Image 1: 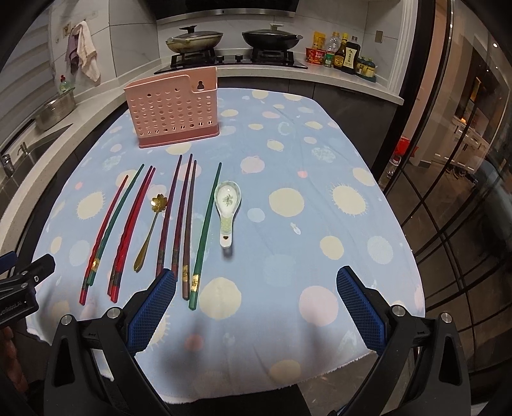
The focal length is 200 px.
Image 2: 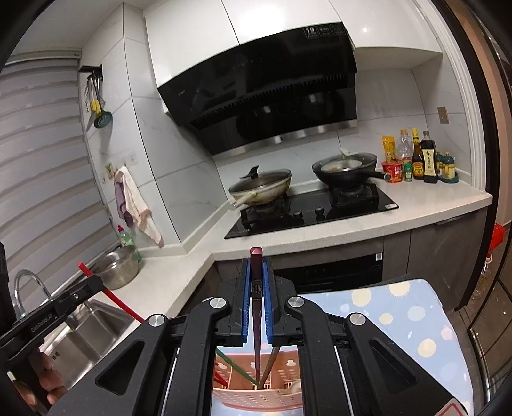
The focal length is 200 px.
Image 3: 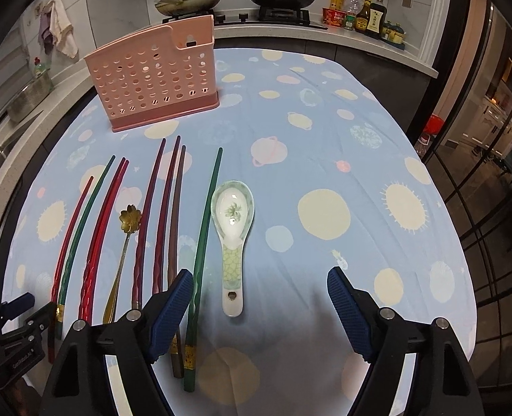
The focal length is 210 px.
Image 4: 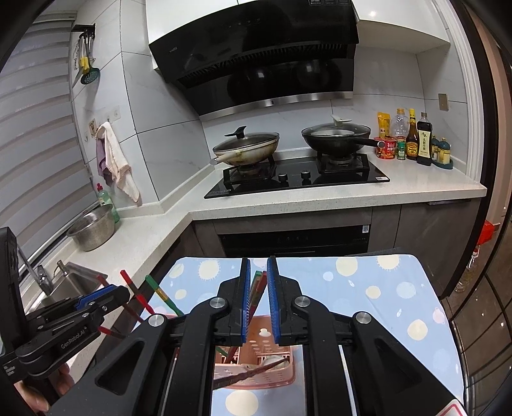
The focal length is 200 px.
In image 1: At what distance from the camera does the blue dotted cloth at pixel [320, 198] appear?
I'd say 295 millimetres.
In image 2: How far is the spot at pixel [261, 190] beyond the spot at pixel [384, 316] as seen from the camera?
511 millimetres.
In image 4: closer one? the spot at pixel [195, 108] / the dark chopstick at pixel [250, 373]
That would be the dark chopstick at pixel [250, 373].
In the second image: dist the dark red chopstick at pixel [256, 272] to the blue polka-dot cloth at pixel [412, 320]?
It comes to 443 millimetres.
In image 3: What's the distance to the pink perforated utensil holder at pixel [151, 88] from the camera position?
Maybe 234 millimetres.
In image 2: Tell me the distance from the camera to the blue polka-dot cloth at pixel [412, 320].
293 millimetres from the camera.
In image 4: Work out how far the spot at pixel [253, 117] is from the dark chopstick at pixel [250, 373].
Somewhere around 1169 millimetres.
